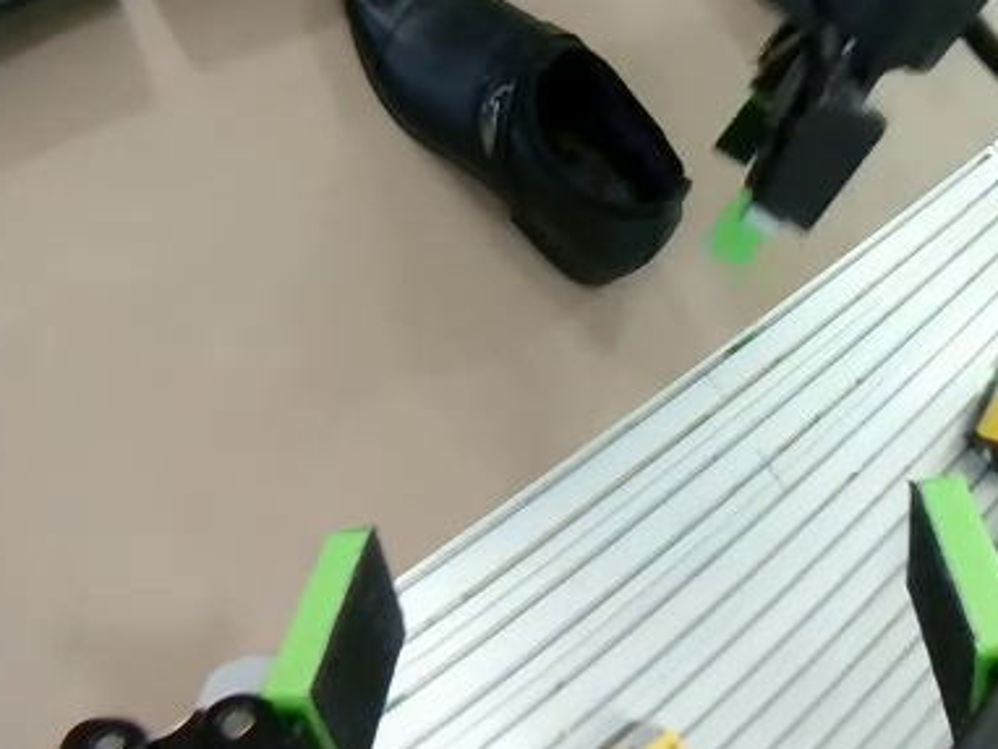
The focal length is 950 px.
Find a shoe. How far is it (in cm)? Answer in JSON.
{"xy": [502, 92], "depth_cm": 50.8}
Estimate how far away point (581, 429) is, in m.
0.547
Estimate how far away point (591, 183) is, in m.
0.550
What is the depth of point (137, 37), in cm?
50.6
